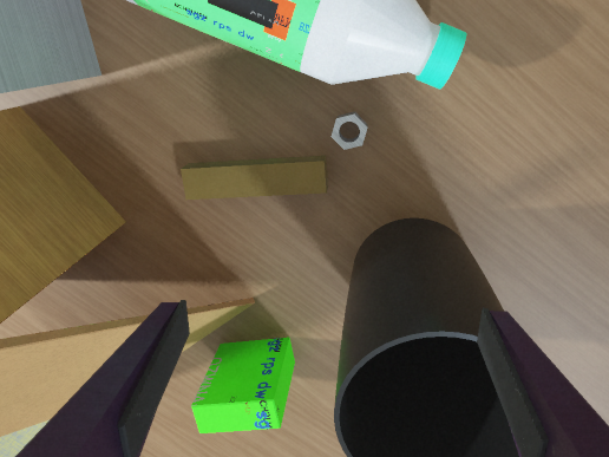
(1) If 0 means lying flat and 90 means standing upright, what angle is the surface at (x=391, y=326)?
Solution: 90 degrees
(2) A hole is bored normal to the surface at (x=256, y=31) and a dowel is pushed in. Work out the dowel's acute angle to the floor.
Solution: 51 degrees
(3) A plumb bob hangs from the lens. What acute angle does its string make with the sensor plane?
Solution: 67 degrees
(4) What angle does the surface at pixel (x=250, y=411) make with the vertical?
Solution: 90 degrees
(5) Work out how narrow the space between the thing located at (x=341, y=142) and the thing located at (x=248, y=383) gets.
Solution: 14.4 cm
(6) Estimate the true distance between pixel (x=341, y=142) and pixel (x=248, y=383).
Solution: 16.1 cm
